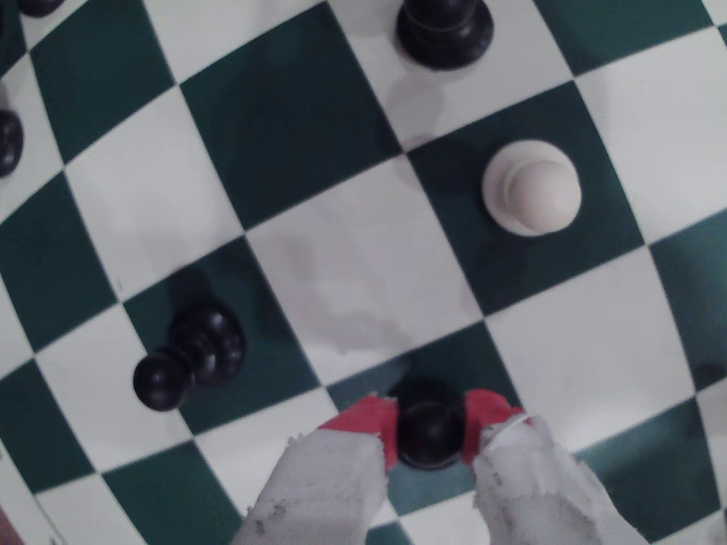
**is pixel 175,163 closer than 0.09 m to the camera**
no

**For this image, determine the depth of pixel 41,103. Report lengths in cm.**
13.1

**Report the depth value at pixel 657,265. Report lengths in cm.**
11.7

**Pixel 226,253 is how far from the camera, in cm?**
13.1

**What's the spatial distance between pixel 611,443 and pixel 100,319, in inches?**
4.9

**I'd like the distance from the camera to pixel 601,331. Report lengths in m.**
0.122

